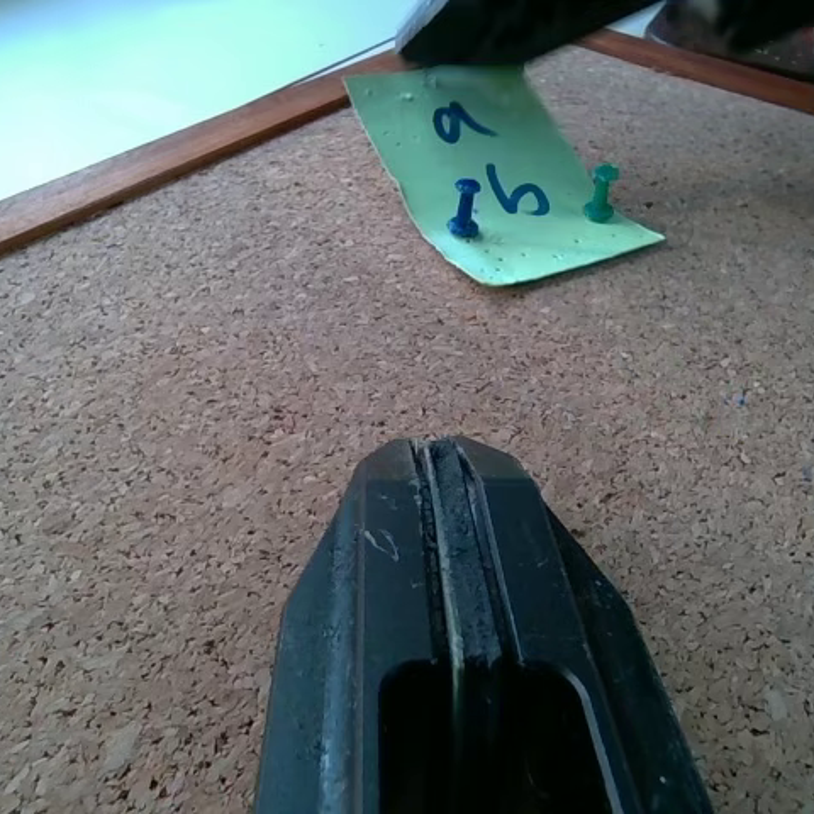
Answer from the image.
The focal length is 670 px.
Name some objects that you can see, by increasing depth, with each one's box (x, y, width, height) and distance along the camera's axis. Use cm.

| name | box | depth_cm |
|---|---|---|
| blue push pin | [448, 178, 34, 61] | 15.9 |
| green push pin | [583, 164, 36, 60] | 16.6 |
| green sticky note | [346, 68, 317, 219] | 17.9 |

